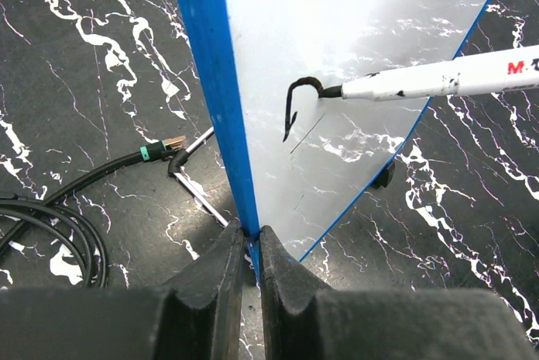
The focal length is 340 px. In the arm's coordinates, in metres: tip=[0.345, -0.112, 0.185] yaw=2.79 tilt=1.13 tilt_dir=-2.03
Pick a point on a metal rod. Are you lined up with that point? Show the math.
Metal rod: at (197, 195)
Spot straight below the gripper: (250, 229)
Offset right in the image ≈ -0.016 m
Offset up in the image ≈ 0.052 m
Image right, in the arm's axes = (cos(yaw), sin(yaw)) = (cos(2.79), sin(2.79)) = (-0.939, 0.344)
Image up, in the arm's axes = (-sin(yaw), cos(yaw)) = (-0.344, -0.939)
Move = offset right × image right + offset up × image up = -0.016 × (-0.939, 0.344) + 0.052 × (-0.344, -0.939) = (-0.003, -0.054) m
Goal = tip + move = (0.345, -0.112) + (-0.003, -0.054) = (0.342, -0.166) m
Length of the move = √((-0.003)² + (-0.054)²) = 0.054 m
Lined up (within 0.02 m)? 0.054 ≥ 0.02, so no
